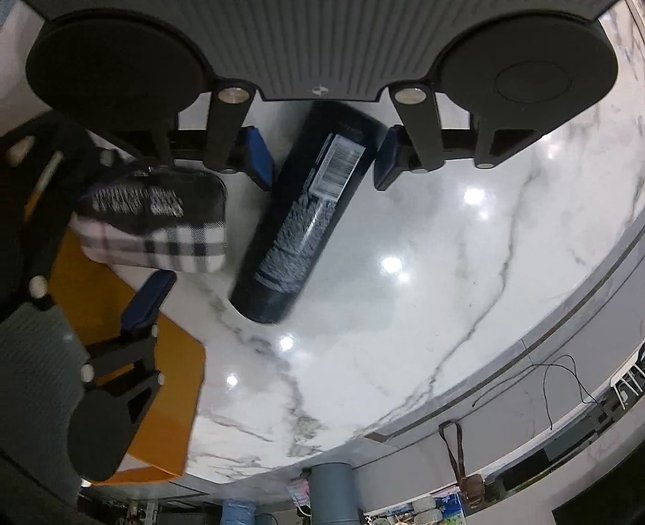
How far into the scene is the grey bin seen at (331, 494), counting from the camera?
About 116.5 cm.

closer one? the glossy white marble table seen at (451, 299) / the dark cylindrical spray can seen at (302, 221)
The dark cylindrical spray can.

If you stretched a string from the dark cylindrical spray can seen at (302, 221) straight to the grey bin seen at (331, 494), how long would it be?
About 158.7 cm.

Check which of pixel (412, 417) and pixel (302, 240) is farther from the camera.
Pixel (412, 417).

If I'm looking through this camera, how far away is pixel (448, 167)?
About 17.3 cm.

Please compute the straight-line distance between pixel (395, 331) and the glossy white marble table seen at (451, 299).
About 5.3 cm.

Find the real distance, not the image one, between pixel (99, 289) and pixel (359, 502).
About 171.0 cm.

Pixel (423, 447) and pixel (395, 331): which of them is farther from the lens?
Pixel (423, 447).

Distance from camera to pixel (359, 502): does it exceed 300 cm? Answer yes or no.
No.

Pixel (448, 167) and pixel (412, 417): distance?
About 126.8 cm.

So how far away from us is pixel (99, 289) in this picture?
About 16.7 cm.

